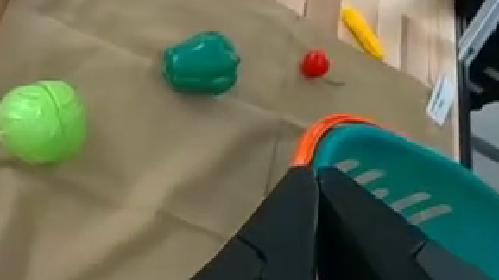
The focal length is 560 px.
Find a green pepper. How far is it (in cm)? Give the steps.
Location: (202, 59)
Opposite edges: (164, 63), (239, 63)
Span in pixels = 239 - 164 = 75 px
Physical span ≈ 5.4 cm
Depth = focal length * physical span / span in pixels = 560 * 5.4 / 75 = 40.3 cm
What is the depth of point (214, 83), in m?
0.41
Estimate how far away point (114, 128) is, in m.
0.39
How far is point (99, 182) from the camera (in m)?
0.36
